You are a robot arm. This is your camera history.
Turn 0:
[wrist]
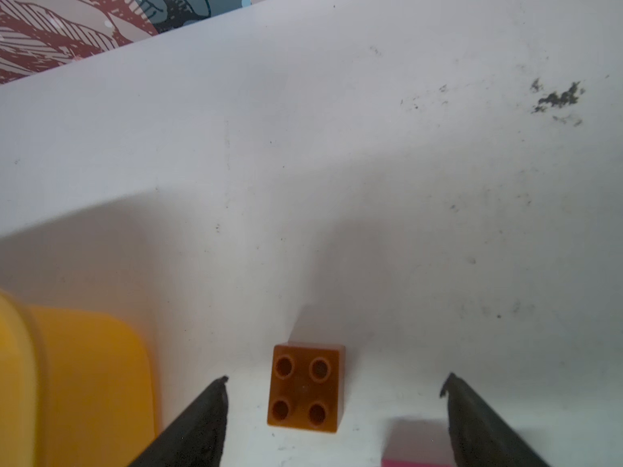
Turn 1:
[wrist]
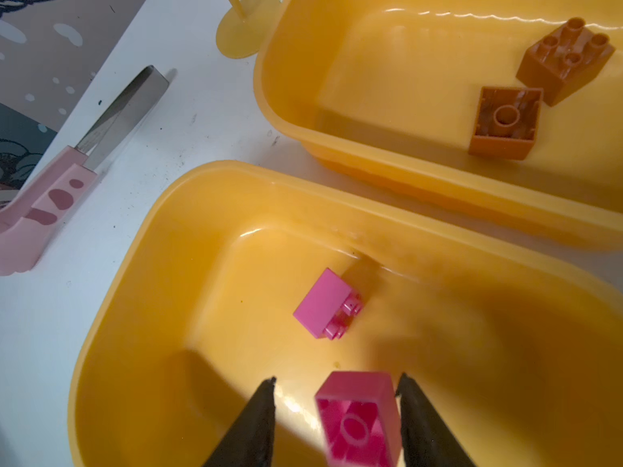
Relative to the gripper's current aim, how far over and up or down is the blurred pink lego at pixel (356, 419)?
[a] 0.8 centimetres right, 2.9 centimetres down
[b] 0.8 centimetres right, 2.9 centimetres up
[a] 0.8 centimetres right, 2.9 centimetres down
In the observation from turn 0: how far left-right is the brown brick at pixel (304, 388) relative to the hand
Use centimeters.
1.5 centimetres left
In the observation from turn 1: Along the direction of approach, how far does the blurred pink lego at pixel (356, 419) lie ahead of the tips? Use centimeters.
0.9 centimetres
